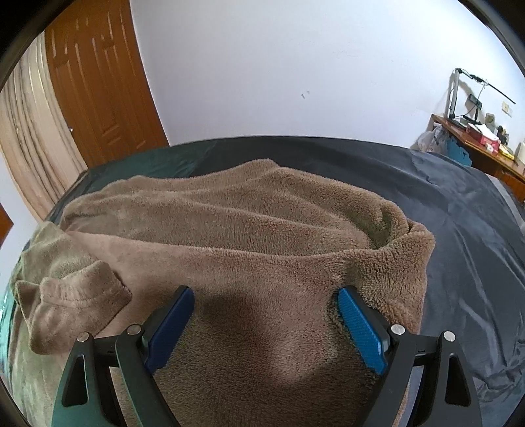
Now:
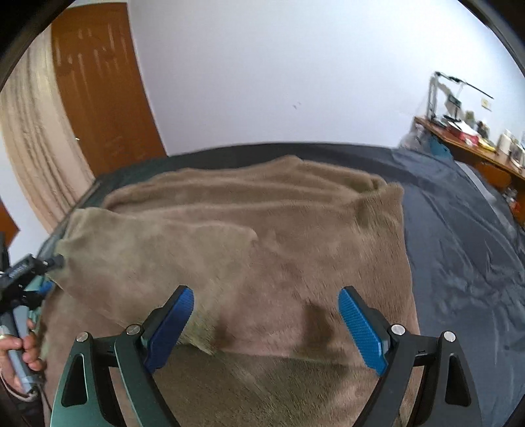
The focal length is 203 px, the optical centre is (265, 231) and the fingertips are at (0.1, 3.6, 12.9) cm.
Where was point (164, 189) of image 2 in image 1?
[108, 203]
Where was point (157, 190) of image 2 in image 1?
[103, 205]
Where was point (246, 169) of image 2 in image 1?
[199, 180]
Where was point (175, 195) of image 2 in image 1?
[117, 213]
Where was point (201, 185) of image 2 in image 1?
[143, 200]
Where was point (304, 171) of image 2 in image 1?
[277, 186]
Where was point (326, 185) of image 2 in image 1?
[308, 212]
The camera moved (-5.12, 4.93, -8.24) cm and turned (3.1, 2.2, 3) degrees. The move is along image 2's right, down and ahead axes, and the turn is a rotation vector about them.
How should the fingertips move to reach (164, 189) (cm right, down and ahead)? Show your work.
Match in image 1: (108, 203)
Lens distortion: too large to triangulate
Depth by eye ≈ 26.9 cm
Right of the camera ≈ -14.9 cm
Down from the camera ≈ -6.2 cm
Offset = (right, down, depth) - fingertips = (-14.9, -6.2, 26.9) - (0.1, 3.6, 12.9) = (-15.0, -9.8, 14.0) cm
Between the fingers? no
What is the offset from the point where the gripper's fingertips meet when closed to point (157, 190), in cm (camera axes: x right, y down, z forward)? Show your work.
Match in image 1: (103, 205)
Lens distortion: too large to triangulate
Depth by eye ≈ 26.9 cm
Right of the camera ≈ -16.0 cm
Down from the camera ≈ -6.1 cm
Offset = (right, down, depth) - fingertips = (-16.0, -6.1, 26.9) - (0.1, 3.6, 12.9) = (-16.1, -9.7, 14.0) cm
Between the fingers? no
